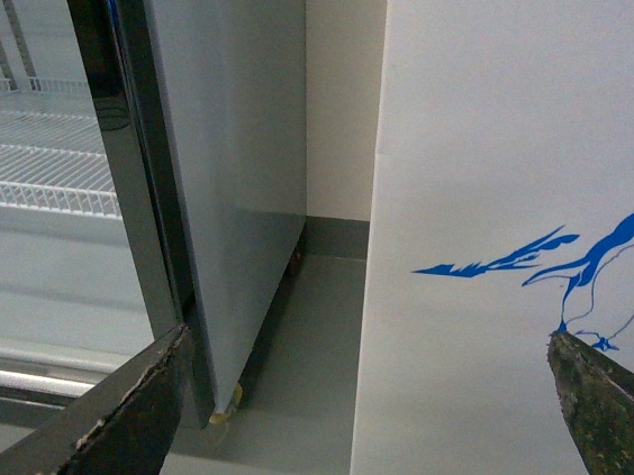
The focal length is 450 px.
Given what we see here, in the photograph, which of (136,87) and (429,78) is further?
(136,87)

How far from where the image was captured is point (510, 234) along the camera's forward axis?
29.4cm

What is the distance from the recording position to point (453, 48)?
0.237 meters

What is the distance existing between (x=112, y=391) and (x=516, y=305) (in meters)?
0.313

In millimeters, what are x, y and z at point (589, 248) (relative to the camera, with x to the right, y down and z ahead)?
(181, 7, 290)

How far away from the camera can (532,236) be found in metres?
0.294

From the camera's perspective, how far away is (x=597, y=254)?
0.292 metres

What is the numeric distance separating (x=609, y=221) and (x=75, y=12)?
1.207 ft

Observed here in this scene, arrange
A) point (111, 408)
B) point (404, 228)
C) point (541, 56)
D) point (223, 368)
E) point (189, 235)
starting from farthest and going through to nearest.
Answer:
point (223, 368), point (189, 235), point (404, 228), point (541, 56), point (111, 408)

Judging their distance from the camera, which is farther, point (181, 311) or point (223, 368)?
point (223, 368)

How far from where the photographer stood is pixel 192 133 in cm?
40.6

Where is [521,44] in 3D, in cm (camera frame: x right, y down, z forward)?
(10.5, -10.0, 23.0)

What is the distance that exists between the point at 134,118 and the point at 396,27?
0.202m

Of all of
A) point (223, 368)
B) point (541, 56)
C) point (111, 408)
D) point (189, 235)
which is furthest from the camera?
point (223, 368)

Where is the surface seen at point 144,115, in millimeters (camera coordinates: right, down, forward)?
(-129, -92, 341)

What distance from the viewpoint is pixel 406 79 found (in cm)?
25.0

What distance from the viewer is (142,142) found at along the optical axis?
1.142 feet

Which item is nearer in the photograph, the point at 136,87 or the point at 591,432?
the point at 591,432

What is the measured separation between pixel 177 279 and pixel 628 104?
370 millimetres

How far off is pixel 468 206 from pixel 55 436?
0.265 meters

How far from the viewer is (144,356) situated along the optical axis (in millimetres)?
85

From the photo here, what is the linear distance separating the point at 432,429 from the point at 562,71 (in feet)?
1.064

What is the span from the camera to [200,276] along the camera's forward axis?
18.14 inches
